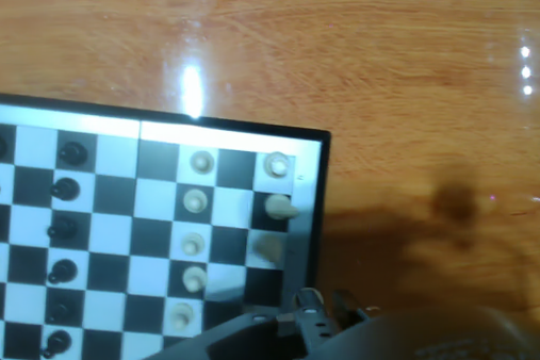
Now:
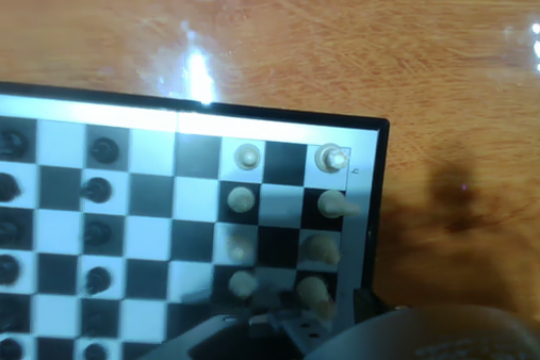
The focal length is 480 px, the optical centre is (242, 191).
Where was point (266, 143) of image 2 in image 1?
[219, 150]
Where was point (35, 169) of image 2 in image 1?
[12, 169]
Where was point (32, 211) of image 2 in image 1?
[9, 207]
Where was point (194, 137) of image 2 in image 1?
[155, 144]
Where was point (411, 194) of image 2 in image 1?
[355, 200]
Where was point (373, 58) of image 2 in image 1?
[319, 76]
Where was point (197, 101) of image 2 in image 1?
[158, 111]
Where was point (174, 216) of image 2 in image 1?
[135, 215]
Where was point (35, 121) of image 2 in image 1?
[14, 127]
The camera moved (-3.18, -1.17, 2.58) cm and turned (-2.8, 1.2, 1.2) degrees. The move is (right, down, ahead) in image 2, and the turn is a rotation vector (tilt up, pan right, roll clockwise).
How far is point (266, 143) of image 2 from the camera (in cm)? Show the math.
In image 1: (219, 150)
Lens distortion: small
With the camera's turn undone = (219, 150) rotated by (2.8, -1.2, -1.2) degrees = (208, 127)
Shift in x = 208 − 266 = -58 px
Pixels from centre = 208 − 242 = -34 px
Depth = (focal length × move right − pixels from centre × move ahead) ÷ shift = (480 × (-3.18) − (-34) × 2.58) ÷ (-58) = (-1526.4 − (-87.72)) ÷ (-58) = -1438.68 ÷ (-58) = 24.8 cm
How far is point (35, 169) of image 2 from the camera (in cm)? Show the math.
In image 1: (12, 169)
Lens distortion: small
With the camera's turn undone = (12, 169) rotated by (2.8, -1.2, -1.2) degrees = (-2, 150)
Shift in x = -2 − 35 = -37 px
Pixels from centre = -2 − 242 = -244 px
Depth = (focal length × move right − pixels from centre × move ahead) ÷ shift = (480 × (-3.18) − (-244) × 2.58) ÷ (-37) = (-1526.4 − (-629.52)) ÷ (-37) = -896.88 ÷ (-37) = 24.2 cm
